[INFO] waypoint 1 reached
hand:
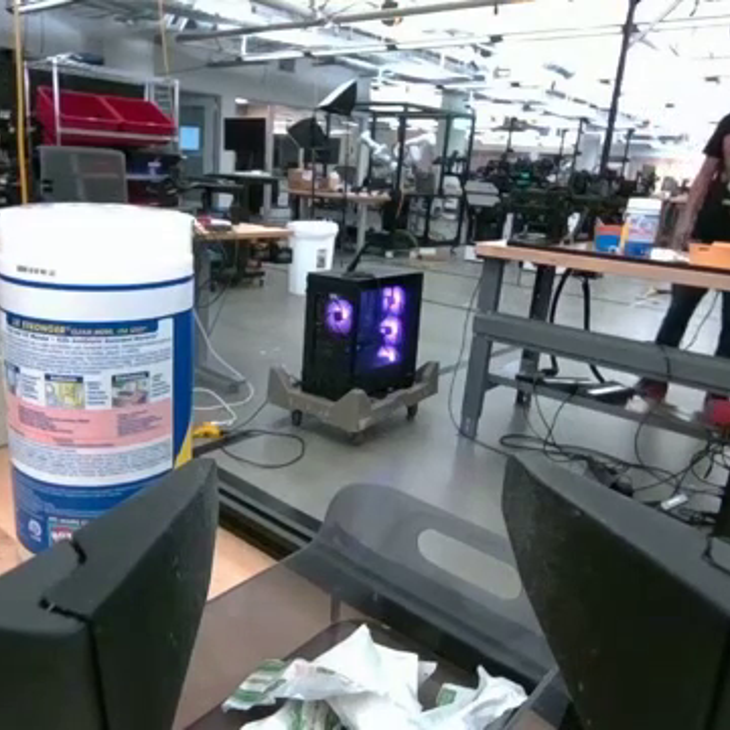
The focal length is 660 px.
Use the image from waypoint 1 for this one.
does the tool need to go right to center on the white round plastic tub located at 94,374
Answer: No
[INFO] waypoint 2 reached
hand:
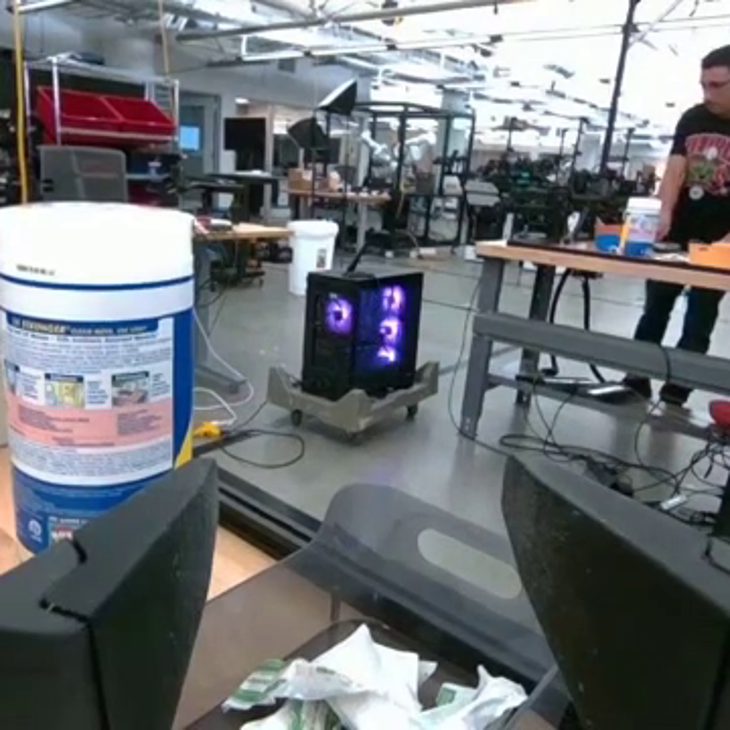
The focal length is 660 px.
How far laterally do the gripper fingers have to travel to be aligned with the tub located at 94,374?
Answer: Left: 11.8 cm
